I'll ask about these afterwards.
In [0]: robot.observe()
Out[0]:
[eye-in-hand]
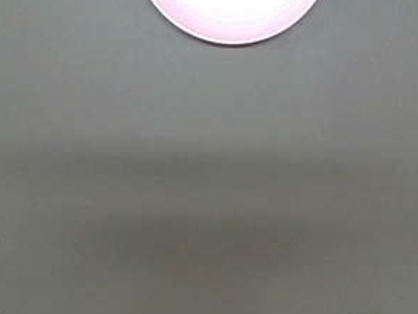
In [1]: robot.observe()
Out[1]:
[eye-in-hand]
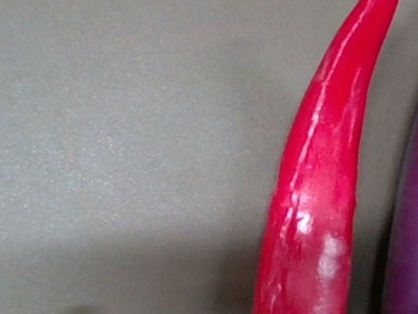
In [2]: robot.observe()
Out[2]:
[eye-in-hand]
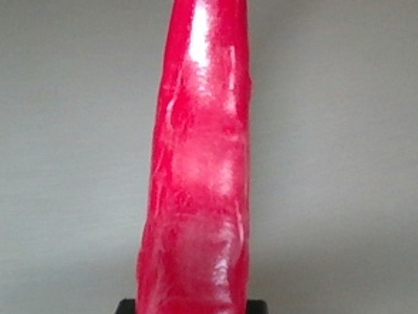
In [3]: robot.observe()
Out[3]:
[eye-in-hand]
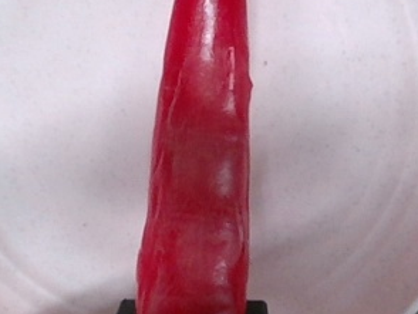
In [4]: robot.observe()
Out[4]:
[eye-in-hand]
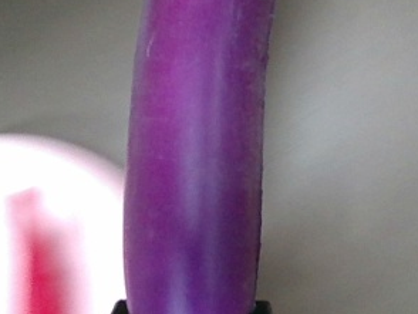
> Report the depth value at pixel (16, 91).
approximately 282 millimeters
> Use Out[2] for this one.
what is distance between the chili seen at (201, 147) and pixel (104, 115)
approximately 102 millimeters
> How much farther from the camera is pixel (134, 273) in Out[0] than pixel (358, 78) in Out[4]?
344 millimeters
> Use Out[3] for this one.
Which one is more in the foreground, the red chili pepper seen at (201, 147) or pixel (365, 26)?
the red chili pepper seen at (201, 147)
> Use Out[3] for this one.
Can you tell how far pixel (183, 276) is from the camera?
approximately 137 millimeters
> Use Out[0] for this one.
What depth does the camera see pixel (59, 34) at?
approximately 564 millimeters
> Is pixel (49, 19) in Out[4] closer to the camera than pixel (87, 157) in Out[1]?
no
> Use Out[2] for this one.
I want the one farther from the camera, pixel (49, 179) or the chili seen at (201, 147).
pixel (49, 179)
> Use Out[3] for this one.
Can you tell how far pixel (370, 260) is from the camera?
approximately 174 millimeters
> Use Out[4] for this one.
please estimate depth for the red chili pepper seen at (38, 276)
approximately 269 millimeters
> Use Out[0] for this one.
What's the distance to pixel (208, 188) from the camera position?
approximately 592 millimeters
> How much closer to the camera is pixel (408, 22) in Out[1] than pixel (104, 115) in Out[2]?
35 millimeters
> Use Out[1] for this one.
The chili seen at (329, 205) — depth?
approximately 166 millimeters
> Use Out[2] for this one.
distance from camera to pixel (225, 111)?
approximately 147 millimeters
